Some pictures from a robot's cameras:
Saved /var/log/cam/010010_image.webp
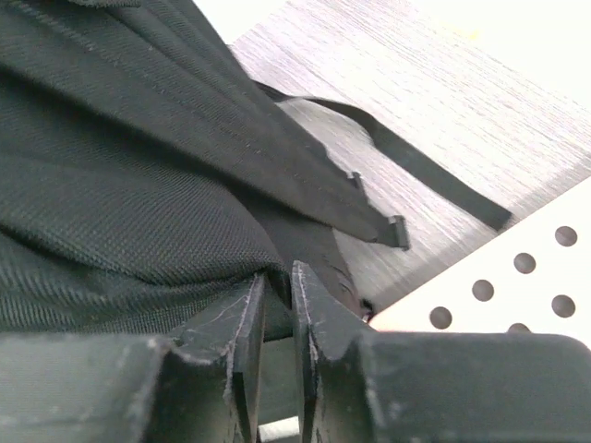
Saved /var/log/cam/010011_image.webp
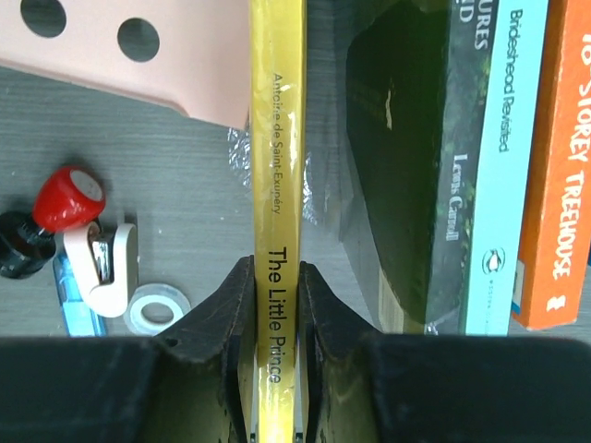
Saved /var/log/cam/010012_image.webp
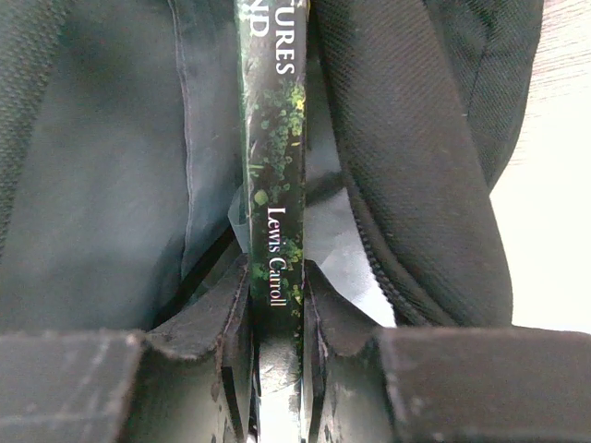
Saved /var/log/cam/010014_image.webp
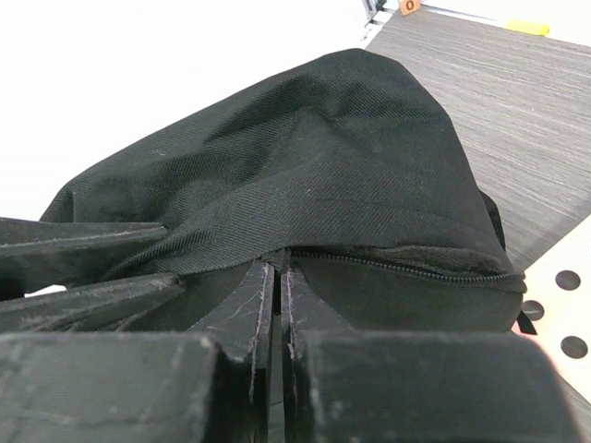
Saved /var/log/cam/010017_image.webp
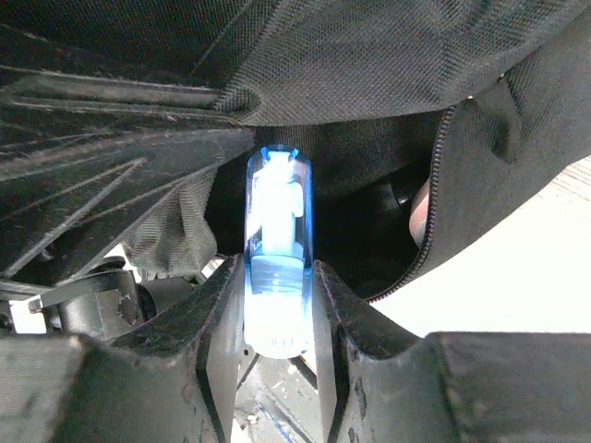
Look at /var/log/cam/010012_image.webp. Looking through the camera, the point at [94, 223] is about 18.4 cm away.
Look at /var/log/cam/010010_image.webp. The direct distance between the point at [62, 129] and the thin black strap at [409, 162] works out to 37.8 cm.
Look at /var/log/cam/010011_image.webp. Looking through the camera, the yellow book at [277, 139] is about 10.3 cm away.
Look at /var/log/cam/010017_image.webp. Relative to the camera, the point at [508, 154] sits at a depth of 15.4 cm.
